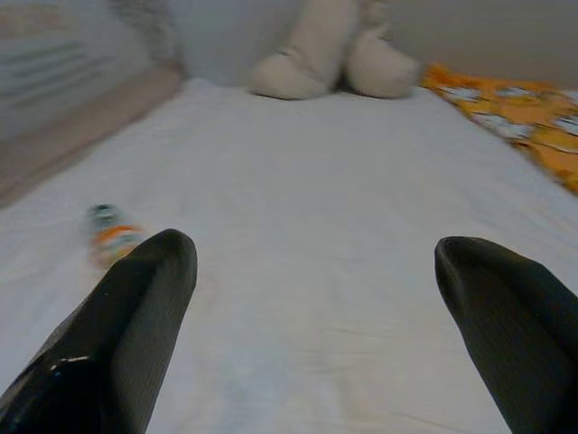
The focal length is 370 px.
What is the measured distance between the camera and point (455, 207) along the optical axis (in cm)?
51.1

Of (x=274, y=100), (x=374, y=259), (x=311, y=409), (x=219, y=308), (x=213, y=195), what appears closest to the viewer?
(x=311, y=409)

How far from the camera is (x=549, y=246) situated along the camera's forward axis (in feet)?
1.43

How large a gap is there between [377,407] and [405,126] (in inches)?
26.71

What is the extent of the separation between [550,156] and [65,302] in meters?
0.78

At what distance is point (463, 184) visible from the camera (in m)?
0.57

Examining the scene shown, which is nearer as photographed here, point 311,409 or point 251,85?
point 311,409

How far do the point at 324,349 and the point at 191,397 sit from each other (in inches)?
4.32

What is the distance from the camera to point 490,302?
0.08 meters

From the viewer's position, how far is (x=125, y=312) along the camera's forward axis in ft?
0.20

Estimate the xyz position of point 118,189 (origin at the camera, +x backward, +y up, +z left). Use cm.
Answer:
(-53.4, 3.5, 25.1)

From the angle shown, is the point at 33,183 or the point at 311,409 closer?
the point at 311,409

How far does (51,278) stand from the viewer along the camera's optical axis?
1.198 feet

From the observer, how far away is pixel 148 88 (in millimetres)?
944

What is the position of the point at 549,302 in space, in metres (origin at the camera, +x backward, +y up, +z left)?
(-0.066, -0.016, -0.047)

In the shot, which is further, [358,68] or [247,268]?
[358,68]

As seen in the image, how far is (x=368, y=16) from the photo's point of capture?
954 mm

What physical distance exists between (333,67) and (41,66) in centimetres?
67.1

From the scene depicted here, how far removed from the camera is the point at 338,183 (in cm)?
56.9

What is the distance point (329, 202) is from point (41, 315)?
0.35 meters

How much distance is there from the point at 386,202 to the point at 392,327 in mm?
232

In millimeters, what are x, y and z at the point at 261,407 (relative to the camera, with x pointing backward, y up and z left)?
(-260, -138, 21)

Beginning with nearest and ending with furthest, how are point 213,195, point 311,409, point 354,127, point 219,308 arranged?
point 311,409 → point 219,308 → point 213,195 → point 354,127
